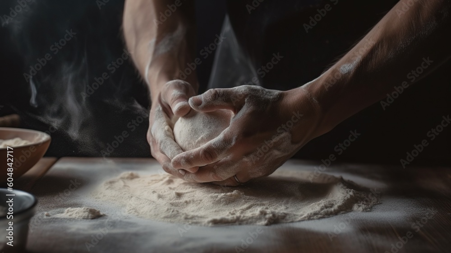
> What's the z-distance of the spot at [418, 49] from the camera (cm)?
About 74.7 centimeters.
> Depth comparison between the spot at [377, 147] and the ball of dough: which is farther?
The spot at [377, 147].
> Guess how far the spot at [405, 142] is from the lens. In cm, please.
About 102.5 centimeters.
> What is the depth value of the spot at [277, 54] (cm)?
About 101.2 centimeters.
> Estimate the distance that separates the spot at [377, 147] and the ball of dough located at [200, 128]. In cm, please.
About 39.1 centimeters.
